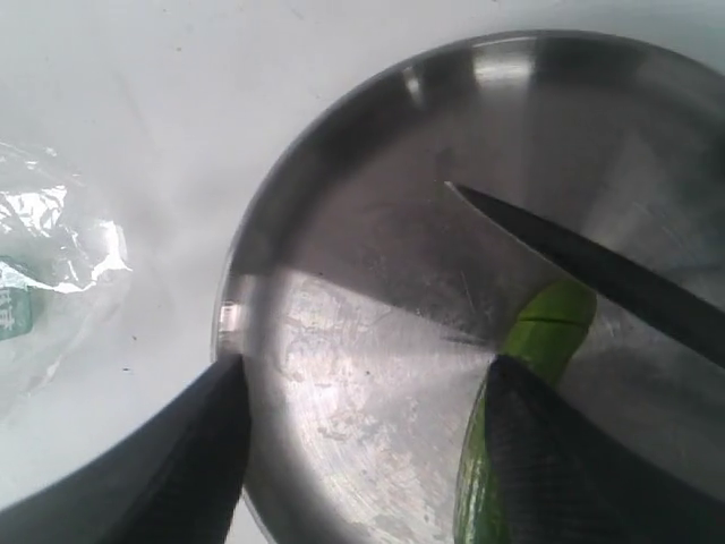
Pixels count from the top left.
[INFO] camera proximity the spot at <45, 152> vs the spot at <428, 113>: The spot at <428, 113>
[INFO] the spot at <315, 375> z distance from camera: 245 mm
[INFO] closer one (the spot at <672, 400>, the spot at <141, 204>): The spot at <672, 400>
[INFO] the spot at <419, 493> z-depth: 237 mm
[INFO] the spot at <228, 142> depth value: 255 mm
